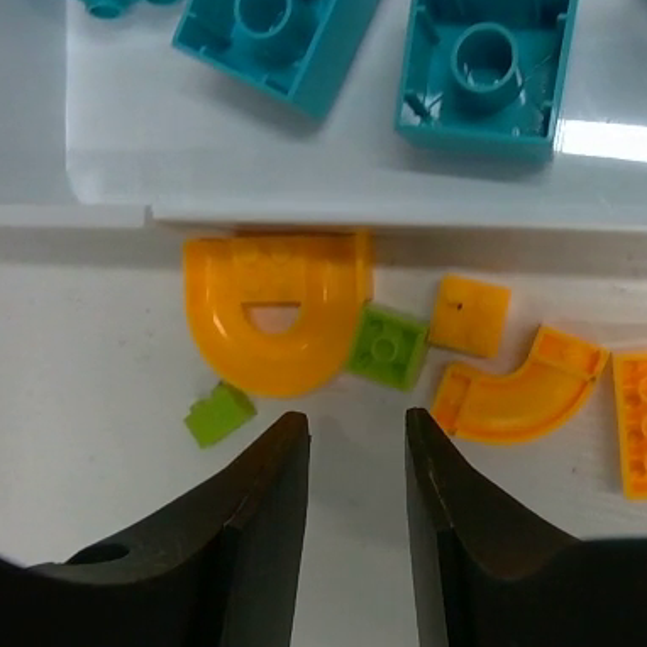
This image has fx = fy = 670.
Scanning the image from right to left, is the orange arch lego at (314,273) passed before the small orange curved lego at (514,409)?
no
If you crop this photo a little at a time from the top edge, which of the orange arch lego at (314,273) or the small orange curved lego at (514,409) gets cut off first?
the orange arch lego
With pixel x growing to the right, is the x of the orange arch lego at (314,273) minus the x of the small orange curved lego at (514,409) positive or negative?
negative
